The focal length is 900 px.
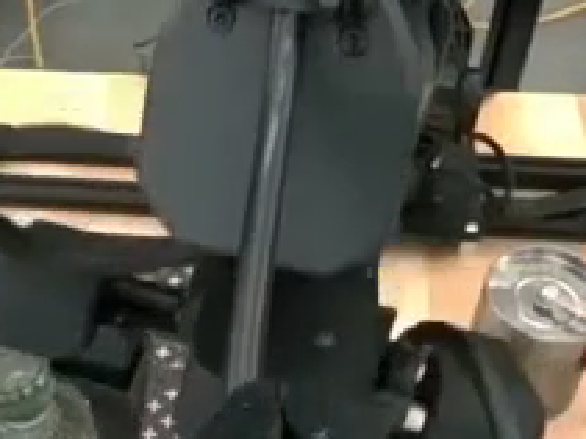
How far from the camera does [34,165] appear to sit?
733 millimetres

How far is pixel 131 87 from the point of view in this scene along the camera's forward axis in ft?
2.671

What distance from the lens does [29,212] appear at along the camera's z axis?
0.702 m

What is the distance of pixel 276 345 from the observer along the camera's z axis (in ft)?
0.774

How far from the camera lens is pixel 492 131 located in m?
0.788

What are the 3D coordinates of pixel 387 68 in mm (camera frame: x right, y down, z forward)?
(18, -30, 188)

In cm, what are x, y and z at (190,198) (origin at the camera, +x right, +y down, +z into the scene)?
(-2.3, -0.4, 19.8)

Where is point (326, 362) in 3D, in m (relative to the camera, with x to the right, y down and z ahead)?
(0.008, 0.038, 0.236)

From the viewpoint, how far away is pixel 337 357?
238 millimetres

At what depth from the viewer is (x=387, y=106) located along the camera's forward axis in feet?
0.620

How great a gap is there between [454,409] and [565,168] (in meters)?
0.488

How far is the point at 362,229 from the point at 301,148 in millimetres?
21

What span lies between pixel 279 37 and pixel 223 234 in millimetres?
44

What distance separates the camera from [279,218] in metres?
0.190

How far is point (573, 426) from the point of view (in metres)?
0.597
